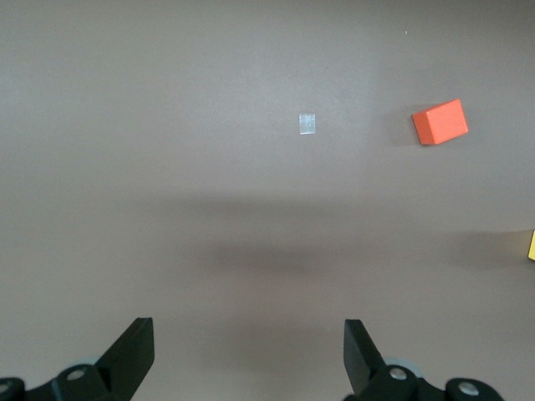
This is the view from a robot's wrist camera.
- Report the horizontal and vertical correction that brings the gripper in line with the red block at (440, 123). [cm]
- right by 25.0 cm / up by 15.0 cm
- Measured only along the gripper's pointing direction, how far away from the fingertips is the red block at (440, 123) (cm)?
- 30.3 cm
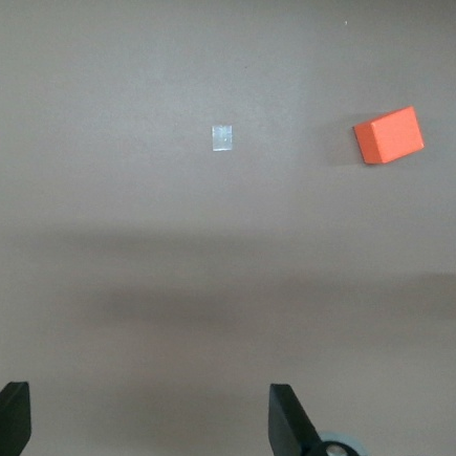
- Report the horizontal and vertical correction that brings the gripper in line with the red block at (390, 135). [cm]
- right by 25.0 cm / up by 15.2 cm
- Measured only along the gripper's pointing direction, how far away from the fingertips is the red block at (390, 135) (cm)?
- 30.2 cm
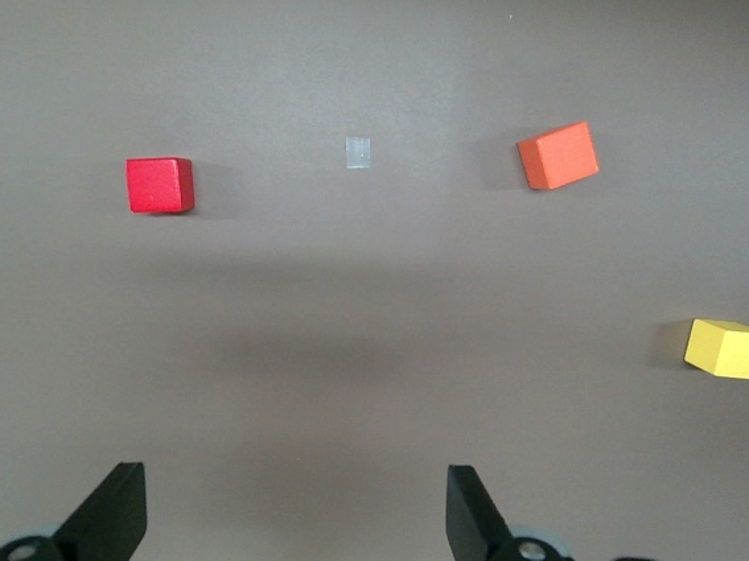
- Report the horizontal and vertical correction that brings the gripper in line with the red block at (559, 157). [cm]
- right by 22.3 cm / up by 15.1 cm
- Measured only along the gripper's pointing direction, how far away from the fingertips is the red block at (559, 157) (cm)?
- 32.5 cm
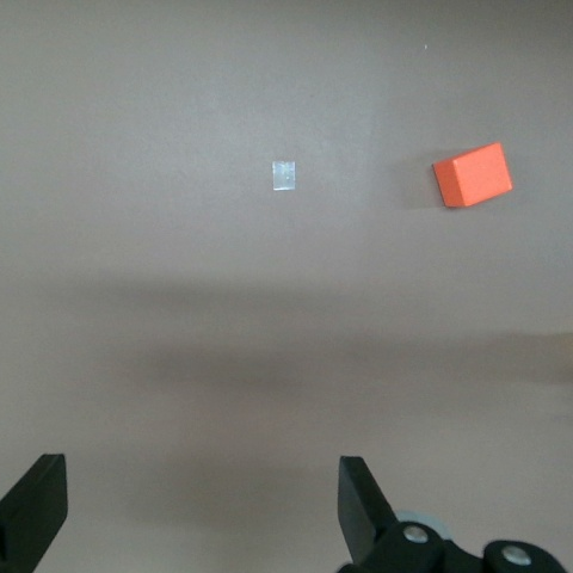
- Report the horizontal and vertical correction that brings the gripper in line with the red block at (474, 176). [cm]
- right by 24.9 cm / up by 15.0 cm
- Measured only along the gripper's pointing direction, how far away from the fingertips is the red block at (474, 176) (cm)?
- 30.5 cm
